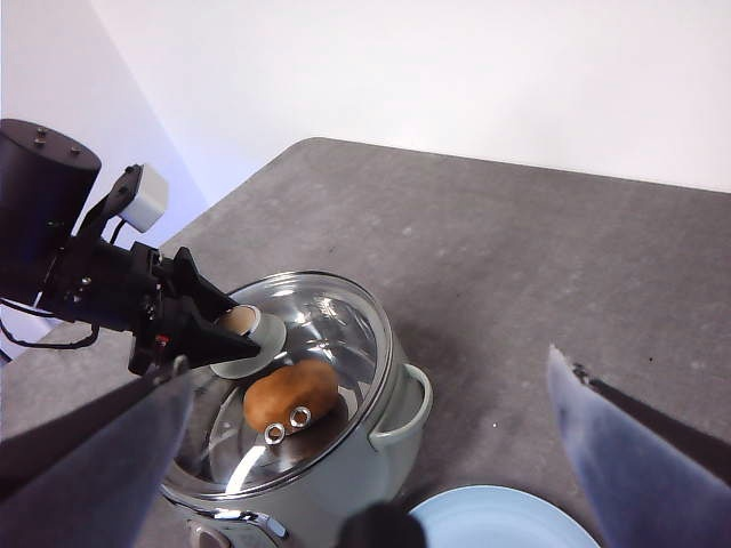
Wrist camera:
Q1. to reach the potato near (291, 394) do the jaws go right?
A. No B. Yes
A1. A

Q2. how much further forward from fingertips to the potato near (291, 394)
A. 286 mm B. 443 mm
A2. A

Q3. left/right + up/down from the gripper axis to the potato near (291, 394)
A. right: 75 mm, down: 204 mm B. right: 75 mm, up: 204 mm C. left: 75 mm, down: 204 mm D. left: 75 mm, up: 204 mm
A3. C

